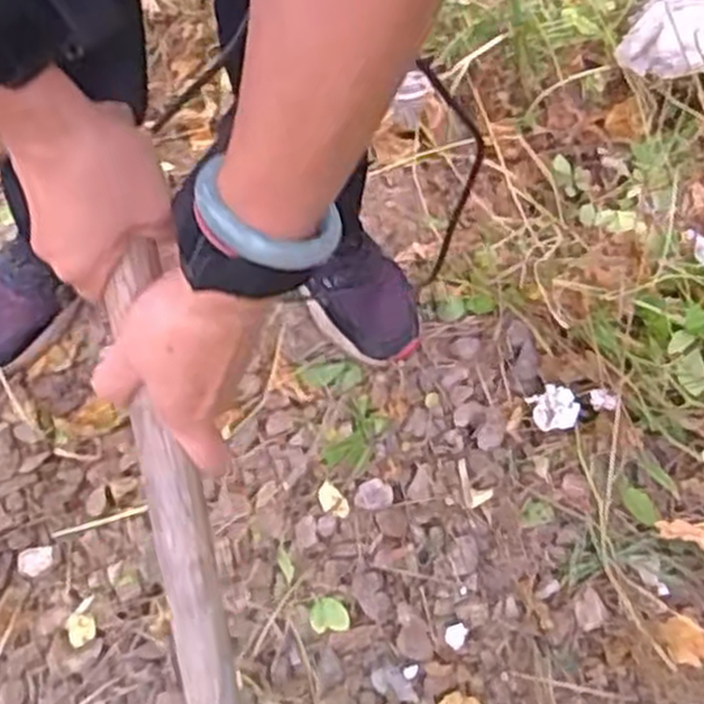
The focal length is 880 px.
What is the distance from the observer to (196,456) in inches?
18.48

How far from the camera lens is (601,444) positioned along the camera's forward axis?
2.485 feet

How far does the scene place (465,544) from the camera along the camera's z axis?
30.75 inches

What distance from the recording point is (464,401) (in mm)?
802

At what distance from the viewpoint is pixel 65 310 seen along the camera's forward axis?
82.1 centimetres

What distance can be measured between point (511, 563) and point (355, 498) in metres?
0.149

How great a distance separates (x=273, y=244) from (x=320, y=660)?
1.617 feet

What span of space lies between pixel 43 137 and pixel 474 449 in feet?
1.618

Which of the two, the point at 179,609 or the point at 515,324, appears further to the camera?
the point at 515,324

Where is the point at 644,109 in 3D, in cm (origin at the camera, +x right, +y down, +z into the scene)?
(34.7, -28.7, 101.4)

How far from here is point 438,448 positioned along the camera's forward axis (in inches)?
31.21

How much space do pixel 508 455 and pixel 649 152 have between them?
1.411ft

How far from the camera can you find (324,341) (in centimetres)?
83.5

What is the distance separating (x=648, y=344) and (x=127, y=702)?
54.4 cm

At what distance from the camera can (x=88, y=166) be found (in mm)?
412

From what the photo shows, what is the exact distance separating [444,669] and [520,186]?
507 millimetres

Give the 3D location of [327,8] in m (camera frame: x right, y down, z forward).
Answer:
(-0.007, -0.114, 0.290)

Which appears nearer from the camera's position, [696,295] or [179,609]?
[179,609]

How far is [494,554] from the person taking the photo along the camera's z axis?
0.782 meters

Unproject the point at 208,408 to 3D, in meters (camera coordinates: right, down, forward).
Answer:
(-0.071, 0.028, 0.447)
